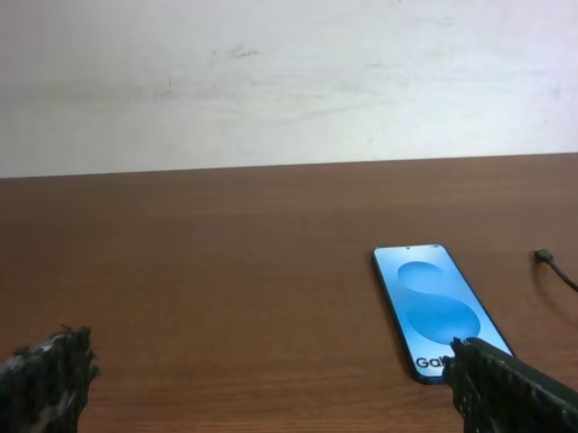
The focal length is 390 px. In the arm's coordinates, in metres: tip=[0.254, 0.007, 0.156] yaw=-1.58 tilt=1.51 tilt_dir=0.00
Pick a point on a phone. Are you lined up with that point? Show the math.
Phone: pixel (438, 310)
Going straight down, the gripper lands: below the picture
Offset right in the picture: about 0.123 m
Offset up in the picture: about 0.177 m
Picture right, in the arm's axes = (cos(yaw), sin(yaw)) = (cos(-1.58), sin(-1.58)) = (-0.009, -1.000)
Picture up, in the arm's axes = (-sin(yaw), cos(yaw)) = (1.000, -0.009)
Move = offset right * picture right + offset up * picture up = 0.123 * (-0.009, -1.000) + 0.177 * (1.000, -0.009) = (0.176, -0.125) m
Goal = tip + move = (0.254, 0.007) + (0.176, -0.125) = (0.430, -0.118) m
Length of the move = sqrt(0.176^2 + (-0.125)^2) = 0.216 m
Lined up (within 0.02 m)? 0.216 >= 0.02, so no
